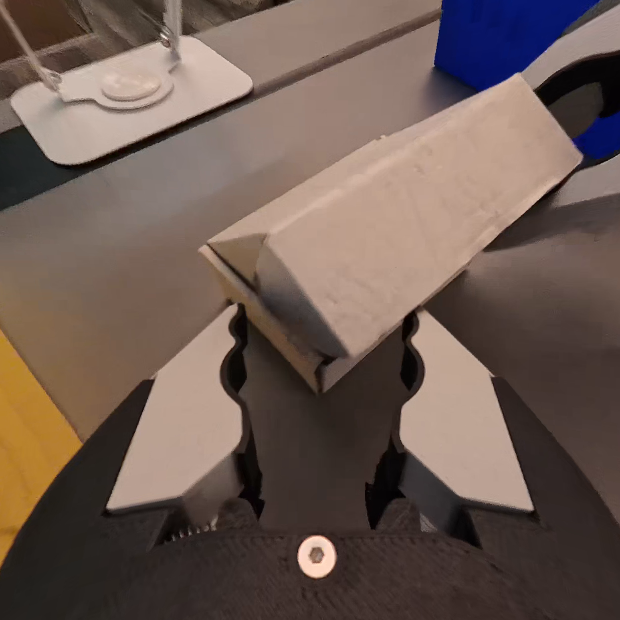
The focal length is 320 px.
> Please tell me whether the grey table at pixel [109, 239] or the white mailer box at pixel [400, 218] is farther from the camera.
the grey table
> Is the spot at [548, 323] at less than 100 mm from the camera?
no
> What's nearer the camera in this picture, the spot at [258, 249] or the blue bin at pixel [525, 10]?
the spot at [258, 249]
